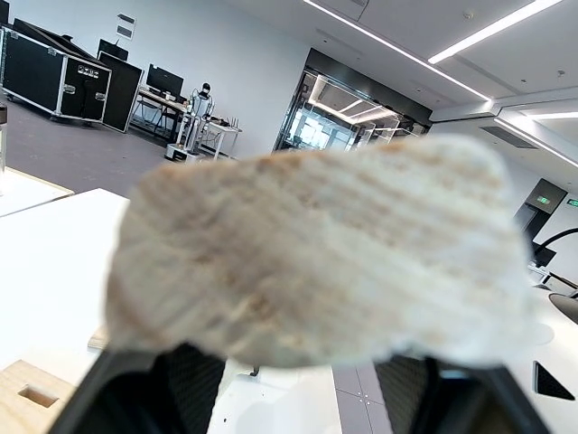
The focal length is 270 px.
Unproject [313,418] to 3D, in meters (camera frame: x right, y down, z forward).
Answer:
(0.028, 0.269, 0.409)

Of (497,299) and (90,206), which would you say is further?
(90,206)

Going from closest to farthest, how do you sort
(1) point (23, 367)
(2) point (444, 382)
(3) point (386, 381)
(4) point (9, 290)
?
(2) point (444, 382) → (3) point (386, 381) → (1) point (23, 367) → (4) point (9, 290)

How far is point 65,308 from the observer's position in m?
0.404

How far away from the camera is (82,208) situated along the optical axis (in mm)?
648

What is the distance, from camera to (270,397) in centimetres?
41.1

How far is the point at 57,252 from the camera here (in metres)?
0.495

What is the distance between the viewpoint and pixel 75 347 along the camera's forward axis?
14.20 inches

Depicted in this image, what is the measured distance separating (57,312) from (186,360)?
46.9 cm

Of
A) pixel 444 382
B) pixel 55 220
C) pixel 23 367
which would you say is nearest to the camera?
pixel 444 382

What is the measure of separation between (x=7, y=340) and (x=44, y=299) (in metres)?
0.082

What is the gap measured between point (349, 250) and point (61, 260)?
1.976ft

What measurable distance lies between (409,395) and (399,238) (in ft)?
0.121

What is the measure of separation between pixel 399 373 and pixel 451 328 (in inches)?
0.88

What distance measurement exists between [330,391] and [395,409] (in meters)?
0.450

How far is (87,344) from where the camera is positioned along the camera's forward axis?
0.371m

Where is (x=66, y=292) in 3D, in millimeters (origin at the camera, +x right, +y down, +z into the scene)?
(-359, 87, 431)

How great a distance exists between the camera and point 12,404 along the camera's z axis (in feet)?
0.842

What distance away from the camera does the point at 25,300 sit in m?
0.389

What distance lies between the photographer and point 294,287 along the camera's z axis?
51 mm

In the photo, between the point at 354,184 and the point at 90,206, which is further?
the point at 90,206

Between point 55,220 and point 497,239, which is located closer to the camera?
point 497,239

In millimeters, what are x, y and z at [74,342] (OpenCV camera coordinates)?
(-295, 140, 366)
